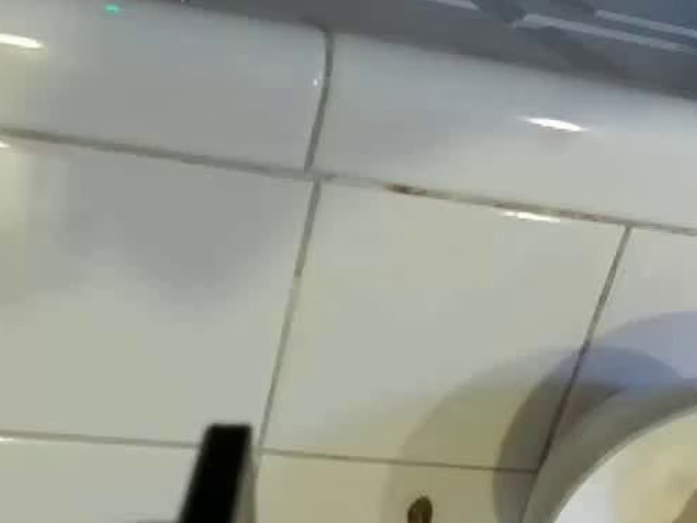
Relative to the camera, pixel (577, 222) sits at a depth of 350 millimetres.
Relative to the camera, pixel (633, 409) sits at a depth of 348 millimetres.
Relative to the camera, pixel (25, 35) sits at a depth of 288 millimetres.
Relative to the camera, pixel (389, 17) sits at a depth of 358 millimetres.
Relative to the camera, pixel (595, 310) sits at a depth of 366 millimetres.
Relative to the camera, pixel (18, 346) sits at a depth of 326 millimetres.
